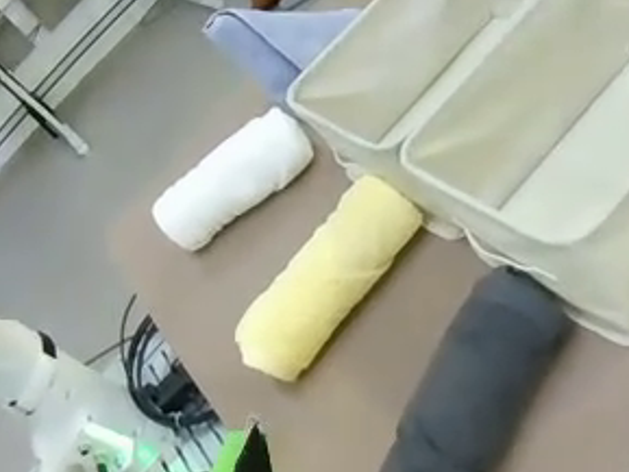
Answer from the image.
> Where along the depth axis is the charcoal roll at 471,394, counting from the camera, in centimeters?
57.0 cm
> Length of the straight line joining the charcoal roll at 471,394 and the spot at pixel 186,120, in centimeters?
282.6 cm
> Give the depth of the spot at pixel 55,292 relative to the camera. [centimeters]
306.1 cm
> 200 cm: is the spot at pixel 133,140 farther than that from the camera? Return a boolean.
true
